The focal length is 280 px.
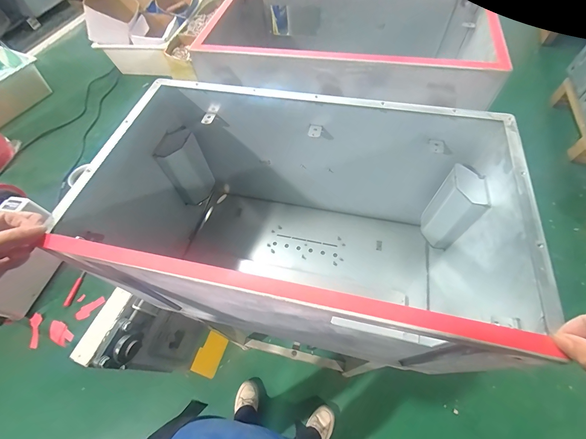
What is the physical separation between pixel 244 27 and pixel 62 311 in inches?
30.69

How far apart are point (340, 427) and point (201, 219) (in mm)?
963

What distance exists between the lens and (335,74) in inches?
18.71

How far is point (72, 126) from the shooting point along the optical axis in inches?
35.81

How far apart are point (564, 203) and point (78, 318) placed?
2.06 m

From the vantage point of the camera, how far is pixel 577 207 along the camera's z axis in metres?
1.42

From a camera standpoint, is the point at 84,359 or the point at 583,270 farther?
the point at 583,270

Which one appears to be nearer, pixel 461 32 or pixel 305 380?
pixel 461 32

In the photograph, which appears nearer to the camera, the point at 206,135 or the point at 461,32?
the point at 206,135

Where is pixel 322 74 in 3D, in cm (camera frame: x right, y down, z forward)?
(5.1, -25.0, 47.9)

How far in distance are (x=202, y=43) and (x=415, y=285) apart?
630mm

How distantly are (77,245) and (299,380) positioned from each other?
1065mm

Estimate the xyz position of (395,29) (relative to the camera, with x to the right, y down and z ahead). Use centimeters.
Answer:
(24.2, -44.6, 65.2)

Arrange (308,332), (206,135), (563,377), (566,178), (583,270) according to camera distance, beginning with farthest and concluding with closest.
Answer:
(566,178)
(583,270)
(563,377)
(206,135)
(308,332)

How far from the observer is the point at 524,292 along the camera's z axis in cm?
29.9

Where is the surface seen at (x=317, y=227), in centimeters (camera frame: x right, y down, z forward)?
(5.8, 1.9, 64.8)

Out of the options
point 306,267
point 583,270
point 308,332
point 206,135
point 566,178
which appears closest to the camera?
point 308,332

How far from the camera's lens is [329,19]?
2.236 feet

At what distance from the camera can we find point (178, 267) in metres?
0.28

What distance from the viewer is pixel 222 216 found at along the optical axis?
67.6 cm

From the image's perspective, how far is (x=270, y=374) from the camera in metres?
1.13

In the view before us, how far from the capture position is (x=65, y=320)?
1.863 ft

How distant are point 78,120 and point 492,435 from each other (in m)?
1.81
